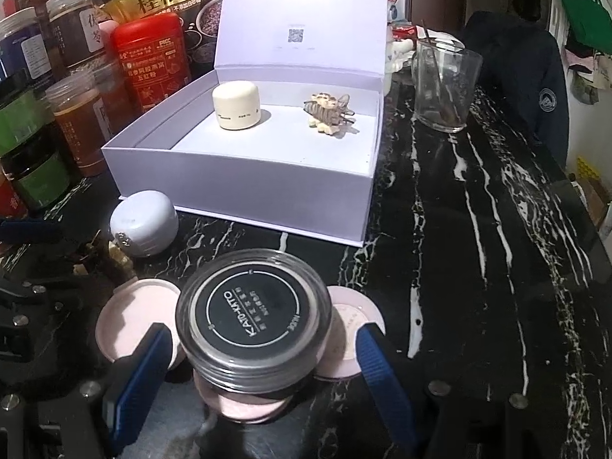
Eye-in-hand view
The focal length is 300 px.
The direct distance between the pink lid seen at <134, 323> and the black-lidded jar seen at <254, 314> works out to 8.3 cm.
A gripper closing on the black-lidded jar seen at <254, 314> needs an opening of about 6.4 cm.
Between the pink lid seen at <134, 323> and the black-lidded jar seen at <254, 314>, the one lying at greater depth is the pink lid.
